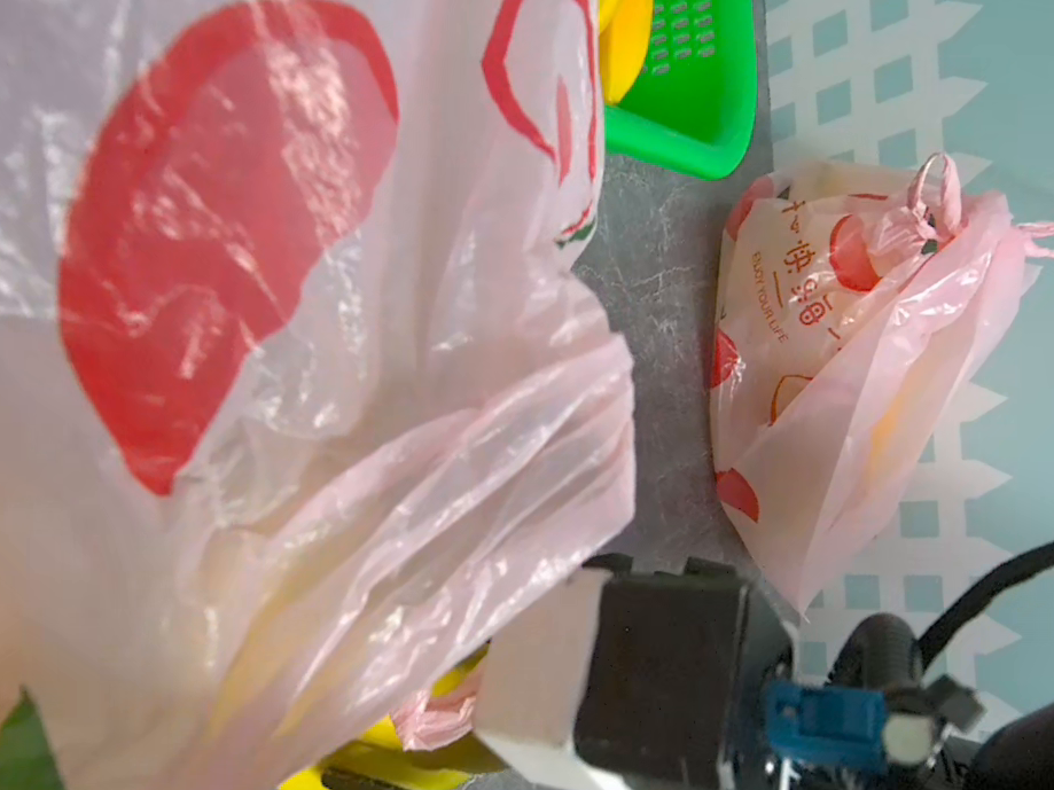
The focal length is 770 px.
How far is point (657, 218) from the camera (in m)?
0.523
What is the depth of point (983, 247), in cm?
47.2
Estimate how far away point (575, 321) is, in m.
0.129
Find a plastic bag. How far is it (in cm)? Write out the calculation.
Position in the image: (875, 274)
Endpoints: (744, 196), (952, 395)
Apparent size = √((952 − 744)² + (395 − 196)²) = 288 px
True size ≈ 19.1 cm
Distance from the camera = focal length × true size ÷ apparent size = 770 × 19.1 ÷ 288 = 51.1 cm
